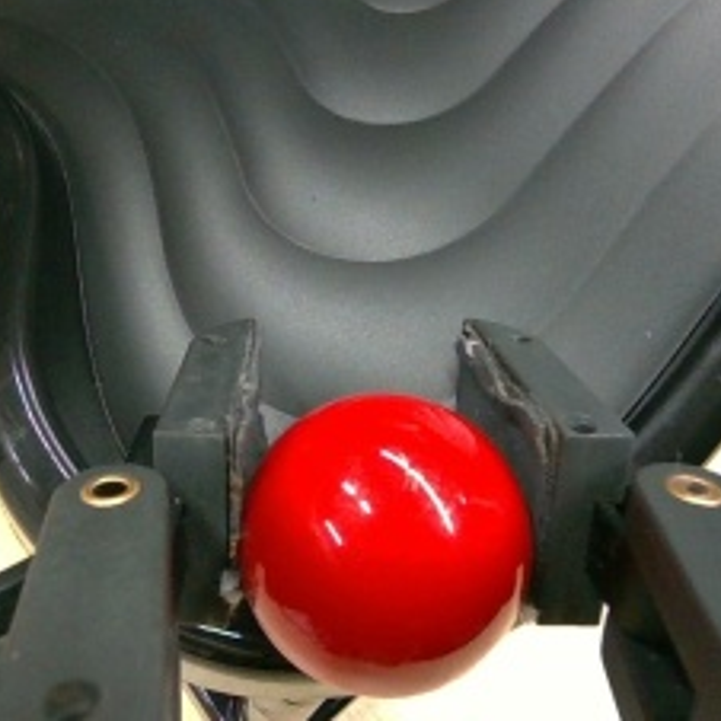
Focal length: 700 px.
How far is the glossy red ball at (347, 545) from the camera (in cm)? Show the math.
Actual span ≈ 3.1 cm
Opposite edges: (240, 545), (531, 545)
Span in the image = 531 - 240 = 291 px
Distance = focal length * actual span / span in the image = 700 * 3.1 / 291 = 7.5 cm
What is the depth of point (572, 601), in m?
0.08
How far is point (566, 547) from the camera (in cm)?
7.6
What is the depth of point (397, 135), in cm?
16.6
